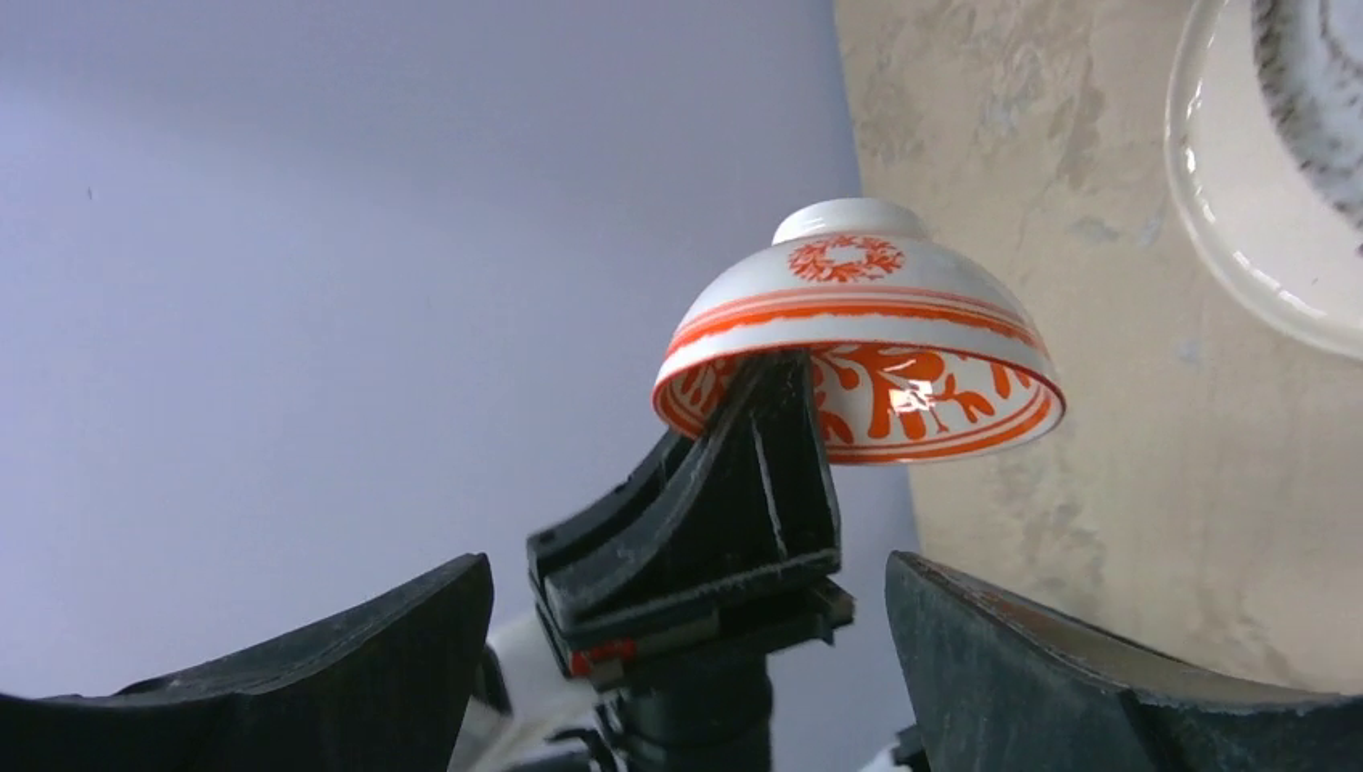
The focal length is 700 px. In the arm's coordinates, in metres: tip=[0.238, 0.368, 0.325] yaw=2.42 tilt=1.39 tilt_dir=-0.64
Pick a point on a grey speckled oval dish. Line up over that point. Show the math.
Grey speckled oval dish: at (1299, 39)
Spot straight below the gripper: right of the picture
Offset right in the picture ≈ -0.166 m
Offset up in the picture ≈ 0.030 m
Picture right, in the arm's axes = (cos(yaw), sin(yaw)) = (cos(2.42), sin(2.42)) = (-0.751, 0.661)
Picture up, in the arm's axes = (-sin(yaw), cos(yaw)) = (-0.661, -0.751)
Move = offset right × picture right + offset up × picture up = -0.166 × (-0.751, 0.661) + 0.030 × (-0.661, -0.751) = (0.105, -0.132) m
Goal = tip + move = (0.238, 0.368) + (0.105, -0.132) = (0.343, 0.236) m
Length of the move = √(0.105² + (-0.132)²) = 0.169 m
Already lined up (within 0.02 m)? 0.169 ≥ 0.02, so no
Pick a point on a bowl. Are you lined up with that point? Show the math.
Bowl: at (915, 330)
Spot straight below the gripper: right of the picture
Offset right in the picture ≈ -0.030 m
Offset up in the picture ≈ 0.031 m
Picture right, in the arm's axes = (cos(yaw), sin(yaw)) = (cos(2.42), sin(2.42)) = (-0.751, 0.661)
Picture up, in the arm's axes = (-sin(yaw), cos(yaw)) = (-0.661, -0.751)
Move = offset right × picture right + offset up × picture up = -0.030 × (-0.751, 0.661) + 0.031 × (-0.661, -0.751) = (0.002, -0.043) m
Goal = tip + move = (0.238, 0.368) + (0.002, -0.043) = (0.240, 0.325) m
Length of the move = √(0.002² + (-0.043)²) = 0.043 m
Lined up (within 0.02 m)? 0.043 ≥ 0.02, so no
